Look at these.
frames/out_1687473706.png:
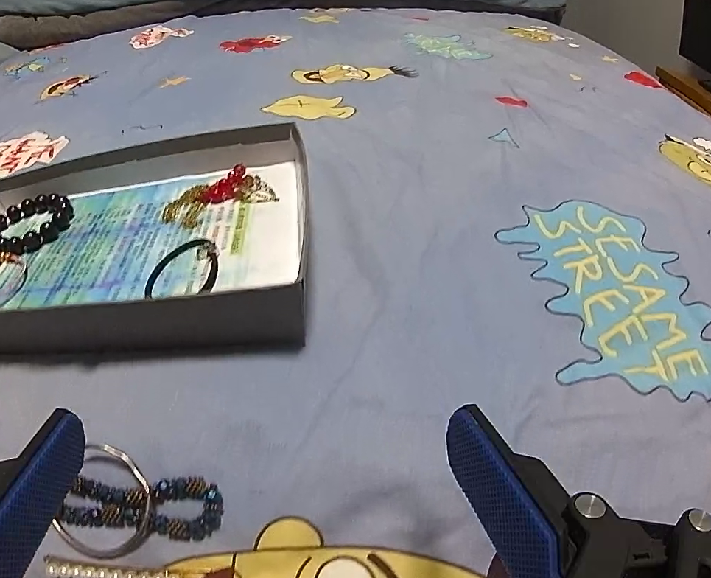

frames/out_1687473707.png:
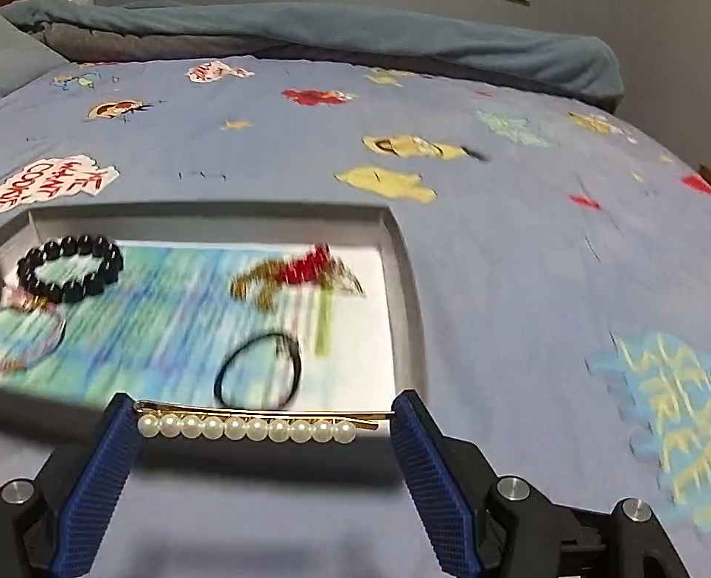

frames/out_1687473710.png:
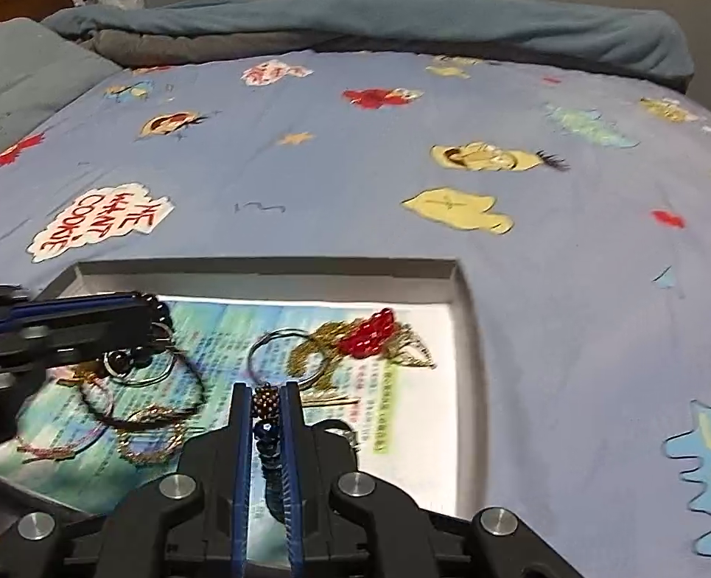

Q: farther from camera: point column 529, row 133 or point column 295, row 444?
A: Point column 529, row 133
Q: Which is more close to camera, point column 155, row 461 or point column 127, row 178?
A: Point column 155, row 461
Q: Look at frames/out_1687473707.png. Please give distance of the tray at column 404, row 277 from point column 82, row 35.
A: 128.0 cm
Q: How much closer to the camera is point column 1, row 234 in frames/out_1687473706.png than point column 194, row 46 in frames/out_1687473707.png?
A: 71.1 cm
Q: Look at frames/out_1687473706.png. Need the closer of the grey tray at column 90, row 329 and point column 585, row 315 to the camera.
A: The grey tray at column 90, row 329
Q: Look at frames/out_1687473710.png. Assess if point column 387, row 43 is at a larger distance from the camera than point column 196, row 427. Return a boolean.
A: True
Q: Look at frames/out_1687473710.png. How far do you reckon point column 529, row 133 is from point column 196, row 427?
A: 54.0 cm
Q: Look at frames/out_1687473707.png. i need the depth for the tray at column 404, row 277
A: 25.2 cm
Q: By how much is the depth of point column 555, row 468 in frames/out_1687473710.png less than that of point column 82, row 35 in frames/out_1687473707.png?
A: 77.4 cm
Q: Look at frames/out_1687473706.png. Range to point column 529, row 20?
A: 93.8 cm
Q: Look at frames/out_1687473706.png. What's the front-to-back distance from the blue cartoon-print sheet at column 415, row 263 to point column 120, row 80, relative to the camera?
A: 34.0 cm
